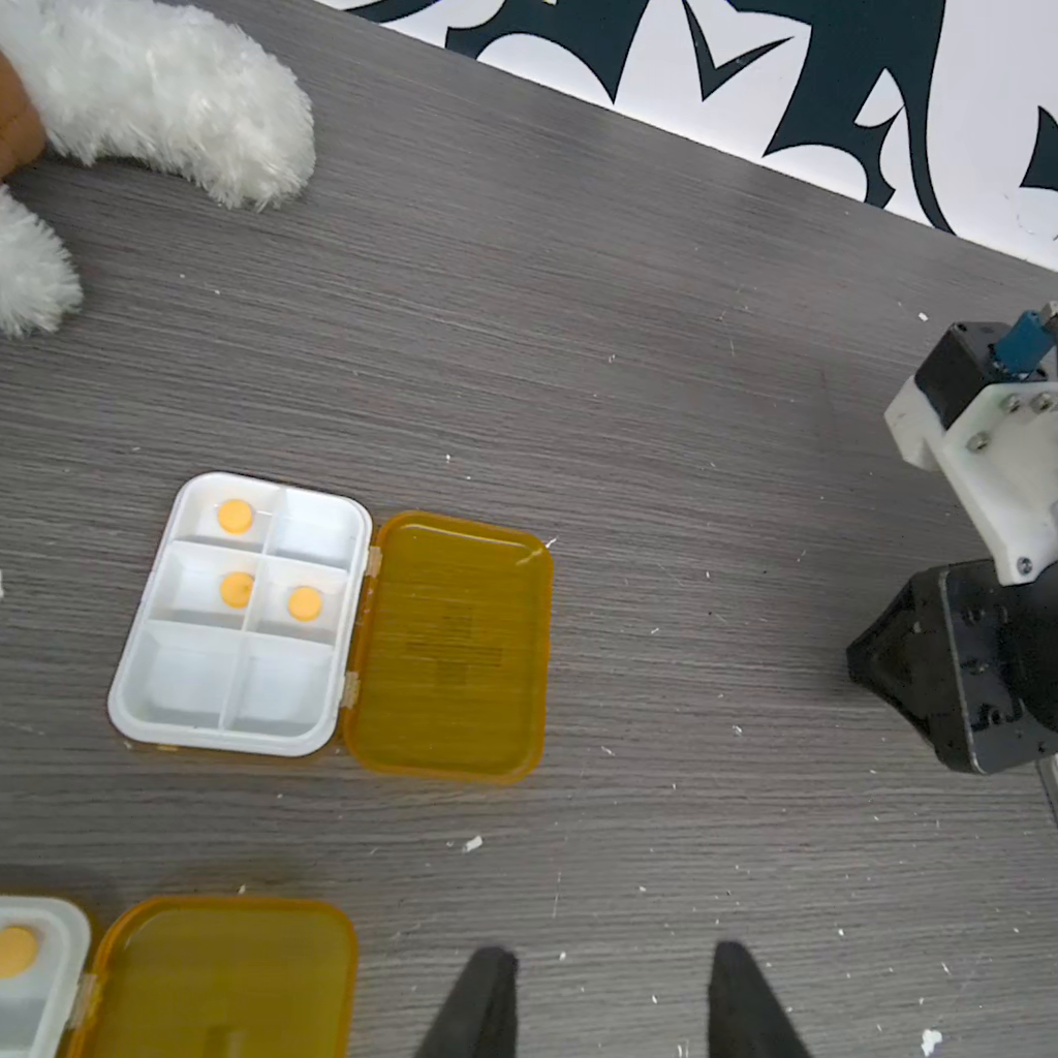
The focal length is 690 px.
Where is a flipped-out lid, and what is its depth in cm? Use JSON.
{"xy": [450, 656], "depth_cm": 26.8}
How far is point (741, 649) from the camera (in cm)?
32.0
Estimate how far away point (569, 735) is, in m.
0.274
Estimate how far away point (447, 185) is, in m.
0.394
